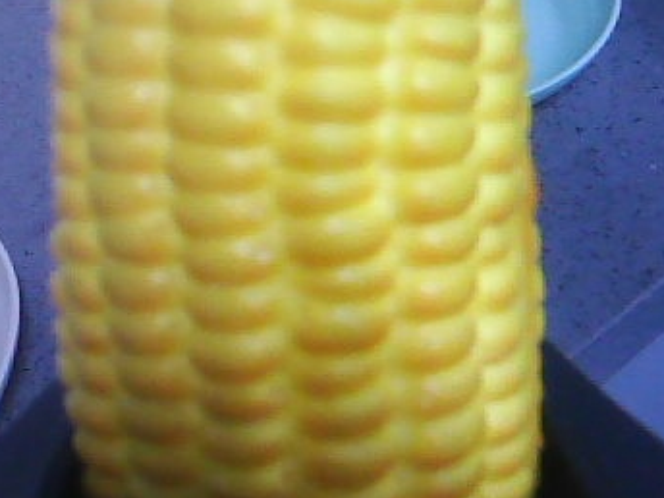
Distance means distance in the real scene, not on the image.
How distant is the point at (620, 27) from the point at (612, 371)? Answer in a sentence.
The real-world distance between the point at (612, 371) and the point at (620, 27) is approximately 8.1 in.
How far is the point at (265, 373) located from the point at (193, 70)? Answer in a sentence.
Between the point at (265, 373) and the point at (193, 70), the distance is 1.0 in.
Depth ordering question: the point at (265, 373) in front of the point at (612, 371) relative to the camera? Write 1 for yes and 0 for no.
1
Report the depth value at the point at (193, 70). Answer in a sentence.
The distance between the lens and the point at (193, 70) is 2.8 in.
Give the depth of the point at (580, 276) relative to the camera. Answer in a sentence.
The camera is separated from the point at (580, 276) by 16.8 in.
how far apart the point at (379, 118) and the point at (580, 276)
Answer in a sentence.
The 3D distance between the point at (379, 118) and the point at (580, 276) comes to 14.5 in.
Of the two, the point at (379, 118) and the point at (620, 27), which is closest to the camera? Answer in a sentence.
Of the point at (379, 118) and the point at (620, 27), the camera is closer to the point at (379, 118).
